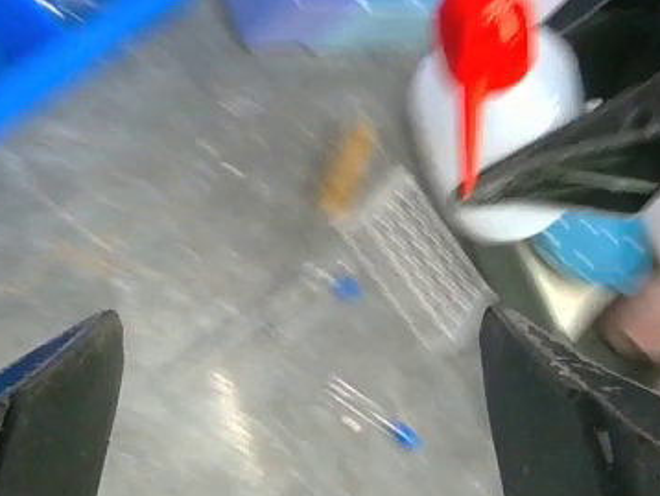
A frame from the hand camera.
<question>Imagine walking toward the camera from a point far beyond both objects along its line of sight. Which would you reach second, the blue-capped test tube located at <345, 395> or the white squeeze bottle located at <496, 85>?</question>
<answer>the white squeeze bottle</answer>
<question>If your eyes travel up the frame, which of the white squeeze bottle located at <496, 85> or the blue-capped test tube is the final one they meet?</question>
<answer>the white squeeze bottle</answer>
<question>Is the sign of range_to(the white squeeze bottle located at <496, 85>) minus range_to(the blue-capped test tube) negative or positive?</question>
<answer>negative</answer>
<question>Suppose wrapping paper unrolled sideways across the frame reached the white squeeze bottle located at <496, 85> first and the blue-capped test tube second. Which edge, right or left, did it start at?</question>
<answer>right</answer>
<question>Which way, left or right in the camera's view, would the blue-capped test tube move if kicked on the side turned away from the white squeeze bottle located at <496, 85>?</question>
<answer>right</answer>
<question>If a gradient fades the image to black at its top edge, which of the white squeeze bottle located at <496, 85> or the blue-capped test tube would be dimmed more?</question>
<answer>the white squeeze bottle</answer>
